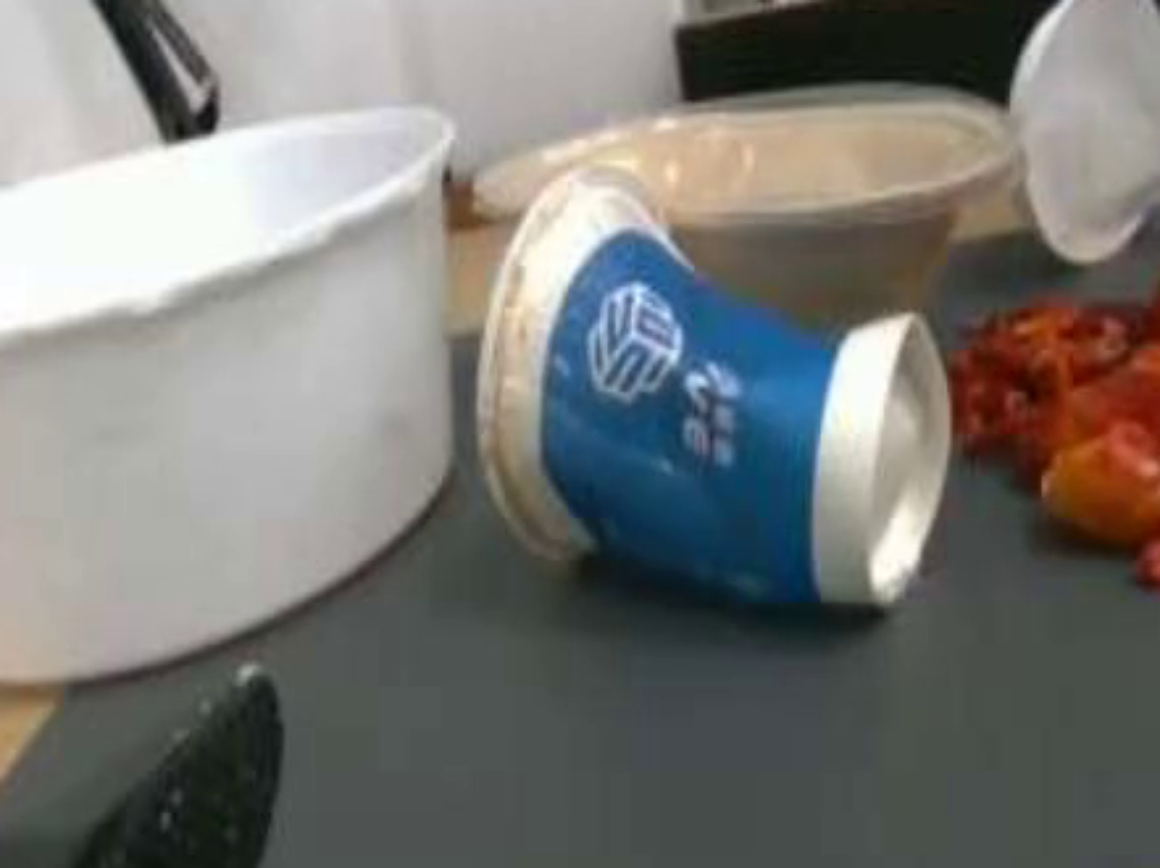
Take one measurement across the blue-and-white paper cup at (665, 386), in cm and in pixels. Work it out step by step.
True size ≈ 13.1 cm
Endpoints: (483, 342), (950, 457)
Apparent size = √((950 − 483)² + (457 − 342)²) = 481 px
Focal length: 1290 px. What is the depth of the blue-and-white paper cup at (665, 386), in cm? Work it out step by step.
Distance = focal length × true size / apparent size = 1290 × 13.1 / 481 = 35.1 cm
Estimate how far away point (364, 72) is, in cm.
84.0
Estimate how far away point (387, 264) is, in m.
0.399
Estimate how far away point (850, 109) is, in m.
0.520
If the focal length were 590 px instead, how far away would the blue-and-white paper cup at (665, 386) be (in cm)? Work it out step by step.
Distance = focal length × true size / apparent size = 590 × 13.1 / 481 = 16.1 cm
